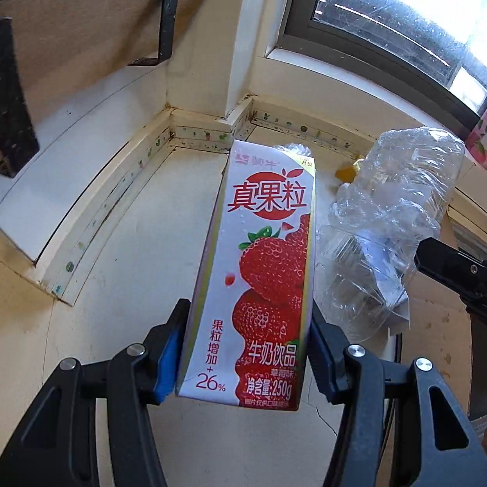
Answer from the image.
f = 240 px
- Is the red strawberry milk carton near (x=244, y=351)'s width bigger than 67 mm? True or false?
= False.
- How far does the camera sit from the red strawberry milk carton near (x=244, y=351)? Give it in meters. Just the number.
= 0.085
